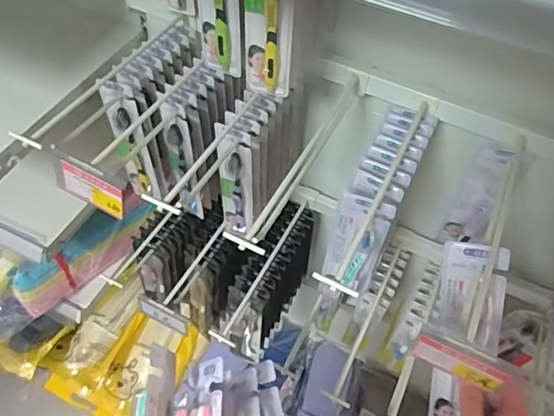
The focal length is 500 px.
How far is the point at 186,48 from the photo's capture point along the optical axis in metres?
0.65

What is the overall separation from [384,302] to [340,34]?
0.40 metres

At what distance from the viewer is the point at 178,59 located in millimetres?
647

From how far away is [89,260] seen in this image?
0.94 meters

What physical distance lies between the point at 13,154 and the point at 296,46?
1.263 feet

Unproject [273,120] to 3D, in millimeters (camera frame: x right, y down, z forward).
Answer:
(-5, -105, 597)

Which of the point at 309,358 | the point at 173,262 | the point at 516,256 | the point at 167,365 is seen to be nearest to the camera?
the point at 167,365

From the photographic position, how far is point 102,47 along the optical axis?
749mm

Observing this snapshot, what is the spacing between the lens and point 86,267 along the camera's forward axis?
37.10 inches

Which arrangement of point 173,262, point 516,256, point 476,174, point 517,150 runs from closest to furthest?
point 517,150, point 476,174, point 516,256, point 173,262

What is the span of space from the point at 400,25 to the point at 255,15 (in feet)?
0.68

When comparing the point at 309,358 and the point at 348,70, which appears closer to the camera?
the point at 348,70

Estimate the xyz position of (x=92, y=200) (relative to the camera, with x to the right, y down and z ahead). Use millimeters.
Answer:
(-177, -8, 479)

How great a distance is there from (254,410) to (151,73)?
40.7 cm

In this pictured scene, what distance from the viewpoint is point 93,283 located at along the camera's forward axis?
0.96m

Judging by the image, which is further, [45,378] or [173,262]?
[45,378]

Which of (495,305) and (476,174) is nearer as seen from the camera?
(495,305)

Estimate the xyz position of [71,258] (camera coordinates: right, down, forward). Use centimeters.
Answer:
(-37.2, 9.0, 90.8)

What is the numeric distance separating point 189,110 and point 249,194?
127 mm

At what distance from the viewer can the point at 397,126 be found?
57.5 cm

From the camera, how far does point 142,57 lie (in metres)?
0.61

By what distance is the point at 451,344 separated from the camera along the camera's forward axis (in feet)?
1.28

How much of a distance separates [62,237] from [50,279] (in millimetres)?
144
